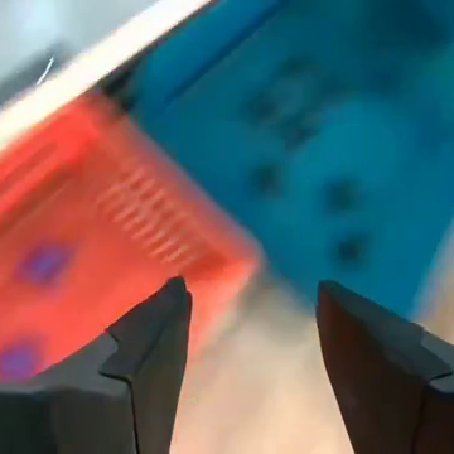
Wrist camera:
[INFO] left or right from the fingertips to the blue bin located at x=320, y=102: Right.
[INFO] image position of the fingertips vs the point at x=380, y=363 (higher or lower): Higher.
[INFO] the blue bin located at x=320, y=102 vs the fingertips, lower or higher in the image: Higher.
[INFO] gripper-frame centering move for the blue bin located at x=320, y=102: 0.06 meters to the right, 0.04 meters up.
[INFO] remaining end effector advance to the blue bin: 0.20 meters.
